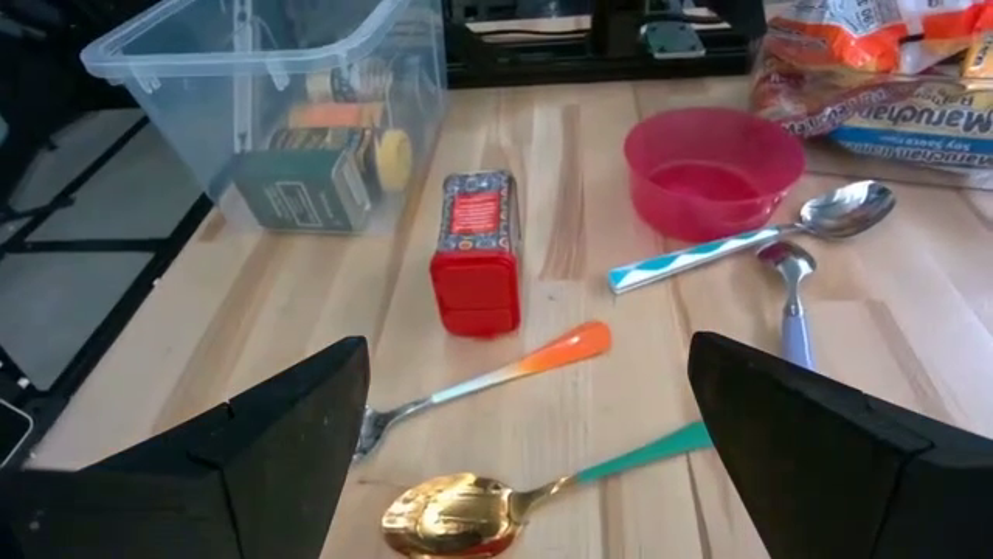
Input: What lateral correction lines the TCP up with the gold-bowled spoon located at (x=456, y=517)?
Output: left: 2.7 cm
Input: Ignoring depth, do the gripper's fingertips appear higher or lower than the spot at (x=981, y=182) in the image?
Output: lower
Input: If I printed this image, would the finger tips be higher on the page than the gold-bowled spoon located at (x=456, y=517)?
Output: yes
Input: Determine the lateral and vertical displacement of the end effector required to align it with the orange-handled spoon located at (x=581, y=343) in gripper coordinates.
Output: right: 4.0 cm / down: 8.7 cm
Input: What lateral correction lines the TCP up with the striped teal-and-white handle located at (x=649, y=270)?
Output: right: 8.7 cm
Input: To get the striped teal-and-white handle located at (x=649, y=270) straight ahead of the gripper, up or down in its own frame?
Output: down
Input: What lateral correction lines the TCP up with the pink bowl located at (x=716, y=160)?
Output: right: 16.5 cm
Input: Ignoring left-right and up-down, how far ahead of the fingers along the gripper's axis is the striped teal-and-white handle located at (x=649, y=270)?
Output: 20.8 cm
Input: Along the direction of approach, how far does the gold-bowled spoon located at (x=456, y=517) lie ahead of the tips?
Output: 7.3 cm
